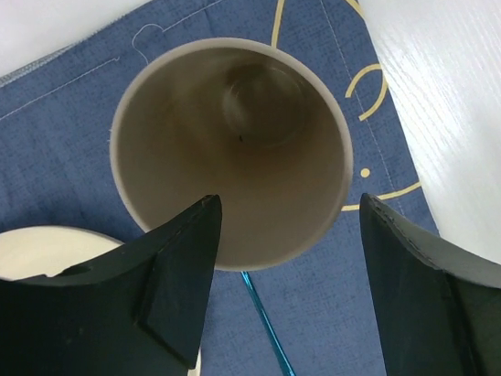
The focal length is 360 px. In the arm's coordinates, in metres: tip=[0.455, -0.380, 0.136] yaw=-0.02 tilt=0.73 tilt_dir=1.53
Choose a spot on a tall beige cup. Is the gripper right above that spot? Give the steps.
Tall beige cup: at (232, 148)
Where the gripper would land: (289, 188)
Error right in the image ≈ -0.033 m
Error up in the image ≈ 0.014 m
Image right, in the arm's axes = (cos(yaw), sin(yaw)) = (cos(-0.02), sin(-0.02)) = (1.000, -0.020)
Image up, in the arm's axes = (-sin(yaw), cos(yaw)) = (0.020, 1.000)
Move = error right * image right + error up * image up = -0.033 * (1.000, -0.020) + 0.014 * (0.020, 1.000) = (-0.033, 0.015) m
Goal = tip + move = (0.455, -0.380) + (-0.033, 0.015) = (0.422, -0.365) m
Distance to move = sqrt((-0.033)^2 + 0.015^2) = 0.036 m
Lined up (within 0.02 m)? 0.036 >= 0.02, so no
